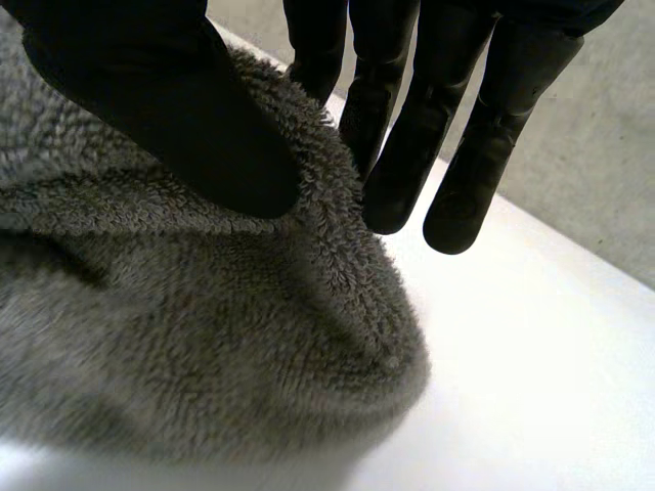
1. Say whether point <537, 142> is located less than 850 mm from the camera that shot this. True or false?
True.
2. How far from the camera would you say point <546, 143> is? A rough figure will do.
545 mm.
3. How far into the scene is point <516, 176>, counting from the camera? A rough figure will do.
574 mm.
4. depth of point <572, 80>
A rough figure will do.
512 mm.
